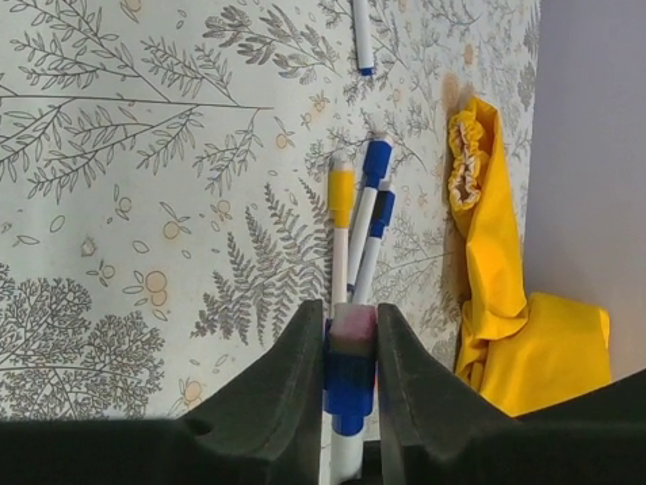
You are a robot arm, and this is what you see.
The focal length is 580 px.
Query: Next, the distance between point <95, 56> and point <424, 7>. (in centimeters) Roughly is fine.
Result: 30
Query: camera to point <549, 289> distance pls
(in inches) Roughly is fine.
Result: 29
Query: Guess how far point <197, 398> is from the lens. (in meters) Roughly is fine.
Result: 0.29
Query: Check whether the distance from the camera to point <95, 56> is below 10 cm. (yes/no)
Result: No
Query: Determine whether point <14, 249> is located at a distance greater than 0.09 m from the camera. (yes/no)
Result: Yes
